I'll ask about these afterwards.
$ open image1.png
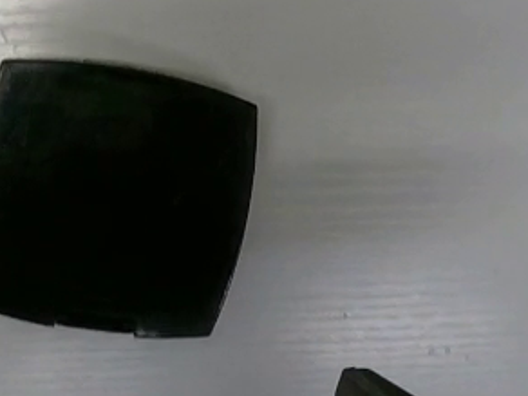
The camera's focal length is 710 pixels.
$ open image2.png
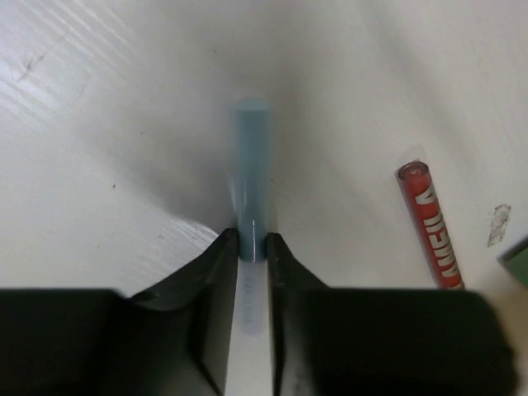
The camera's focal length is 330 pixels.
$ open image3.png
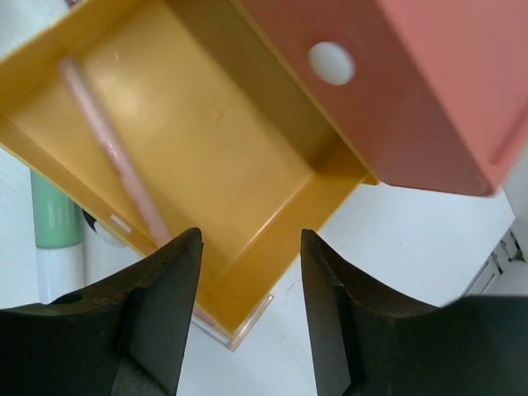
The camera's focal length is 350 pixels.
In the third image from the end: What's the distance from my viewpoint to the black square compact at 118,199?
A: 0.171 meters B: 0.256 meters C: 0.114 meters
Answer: A
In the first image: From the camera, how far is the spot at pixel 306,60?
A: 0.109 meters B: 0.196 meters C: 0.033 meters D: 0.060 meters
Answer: B
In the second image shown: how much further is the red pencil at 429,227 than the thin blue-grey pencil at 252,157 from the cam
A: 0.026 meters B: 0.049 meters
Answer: A
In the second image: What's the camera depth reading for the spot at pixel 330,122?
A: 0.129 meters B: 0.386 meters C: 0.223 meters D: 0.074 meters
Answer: A
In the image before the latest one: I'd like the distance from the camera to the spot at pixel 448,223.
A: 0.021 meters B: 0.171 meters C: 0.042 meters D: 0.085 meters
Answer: B
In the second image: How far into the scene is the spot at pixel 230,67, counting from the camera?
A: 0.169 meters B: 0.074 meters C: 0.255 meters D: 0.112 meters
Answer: D
